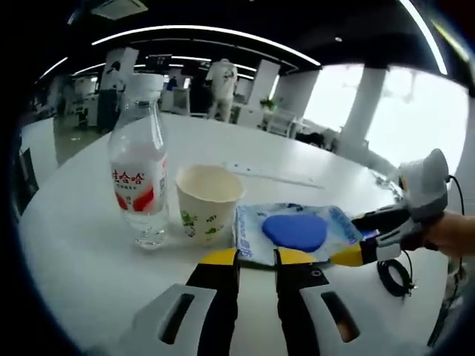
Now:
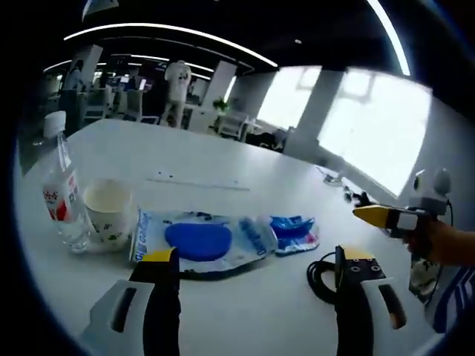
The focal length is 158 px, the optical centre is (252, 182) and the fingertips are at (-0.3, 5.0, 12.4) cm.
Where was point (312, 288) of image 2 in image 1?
[382, 281]
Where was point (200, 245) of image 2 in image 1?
[299, 236]
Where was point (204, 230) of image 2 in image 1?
[300, 221]
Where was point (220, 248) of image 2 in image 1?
[318, 238]
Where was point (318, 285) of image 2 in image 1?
[386, 278]
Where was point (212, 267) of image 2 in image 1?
[314, 258]
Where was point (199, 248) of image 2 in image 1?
[299, 239]
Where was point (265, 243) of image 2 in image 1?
[355, 232]
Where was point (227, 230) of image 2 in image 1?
[322, 220]
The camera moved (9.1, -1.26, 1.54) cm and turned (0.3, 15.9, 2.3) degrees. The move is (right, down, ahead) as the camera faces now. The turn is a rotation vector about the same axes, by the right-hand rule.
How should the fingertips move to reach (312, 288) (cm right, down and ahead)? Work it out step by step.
Same point in image 1: (382, 281)
Lens distortion: too large to triangulate
Estimated depth ≈ 21.3 cm
Right of the camera ≈ 10.3 cm
Down from the camera ≈ 18.3 cm
Offset = (right, down, depth) - fingertips = (10.3, 18.3, 21.3) - (-0.3, 5.0, 12.4) = (10.6, 13.3, 8.9) cm
Between the fingers? no
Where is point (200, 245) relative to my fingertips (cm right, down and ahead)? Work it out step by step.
Same point in image 1: (299, 236)
Lens distortion: too large to triangulate
Estimated depth ≈ 21.1 cm
Right of the camera ≈ -7.8 cm
Down from the camera ≈ 9.4 cm
Offset = (right, down, depth) - fingertips = (-7.8, 9.4, 21.1) - (-0.3, 5.0, 12.4) = (-7.5, 4.4, 8.7) cm
Between the fingers? no
